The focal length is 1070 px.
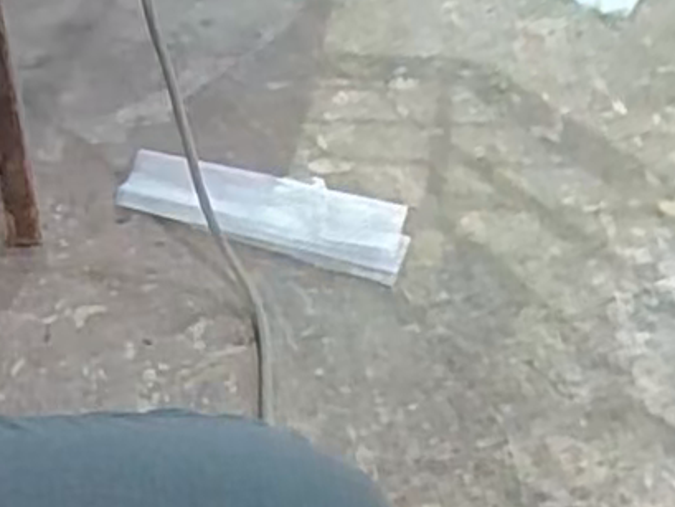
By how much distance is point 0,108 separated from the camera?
0.753 metres

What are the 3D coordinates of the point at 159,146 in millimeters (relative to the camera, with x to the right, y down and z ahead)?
(-160, -97, 951)

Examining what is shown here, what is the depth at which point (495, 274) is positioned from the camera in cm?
88.4

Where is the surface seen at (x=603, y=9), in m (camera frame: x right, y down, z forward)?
(0.260, -0.245, 1.144)

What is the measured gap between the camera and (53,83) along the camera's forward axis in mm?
977

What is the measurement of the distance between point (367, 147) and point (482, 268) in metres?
0.165

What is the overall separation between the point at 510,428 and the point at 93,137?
43.5cm

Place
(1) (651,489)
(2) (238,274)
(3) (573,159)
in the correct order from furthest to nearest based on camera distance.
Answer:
(3) (573,159) → (2) (238,274) → (1) (651,489)

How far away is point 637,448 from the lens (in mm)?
798

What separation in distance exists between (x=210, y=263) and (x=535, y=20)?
1.496 feet

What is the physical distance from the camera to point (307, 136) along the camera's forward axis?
0.983m

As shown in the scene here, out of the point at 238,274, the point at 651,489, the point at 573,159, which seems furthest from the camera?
the point at 573,159

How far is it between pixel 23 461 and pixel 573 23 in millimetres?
873

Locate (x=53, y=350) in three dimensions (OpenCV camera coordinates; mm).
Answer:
(-217, 75, 800)

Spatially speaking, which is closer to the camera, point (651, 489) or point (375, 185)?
point (651, 489)

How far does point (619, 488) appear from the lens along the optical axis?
2.541ft

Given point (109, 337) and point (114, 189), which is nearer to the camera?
point (109, 337)

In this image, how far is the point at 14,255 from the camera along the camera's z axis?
2.770 feet

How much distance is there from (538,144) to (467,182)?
3.39 inches

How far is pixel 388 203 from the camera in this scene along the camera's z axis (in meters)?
0.887

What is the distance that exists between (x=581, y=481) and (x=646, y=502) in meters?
0.042

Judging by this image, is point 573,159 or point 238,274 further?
point 573,159

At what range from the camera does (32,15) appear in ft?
3.473
